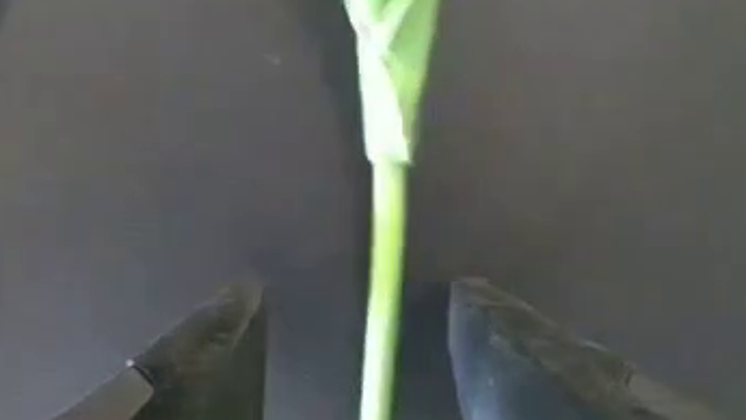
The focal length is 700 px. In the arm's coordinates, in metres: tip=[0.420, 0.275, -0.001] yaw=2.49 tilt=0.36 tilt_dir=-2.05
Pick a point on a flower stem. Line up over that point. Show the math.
Flower stem: pixel (375, 340)
Where the gripper would land: (367, 314)
Offset right in the picture ≈ 0.000 m
Offset up in the picture ≈ -0.004 m
Picture right, in the arm's axes = (cos(yaw), sin(yaw)) = (cos(2.49), sin(2.49)) = (-0.795, 0.606)
Picture up, in the arm's axes = (-sin(yaw), cos(yaw)) = (-0.606, -0.795)
Move = offset right × picture right + offset up × picture up = 0.000 × (-0.795, 0.606) + (-0.004) × (-0.606, -0.795) = (0.002, 0.003) m
Goal = tip + move = (0.420, 0.275) + (0.002, 0.003) = (0.422, 0.278) m
Length of the move = √(0.002² + 0.003²) = 0.004 m
Lined up to begin with (within 0.02 m)? 0.004 < 0.02, so yes
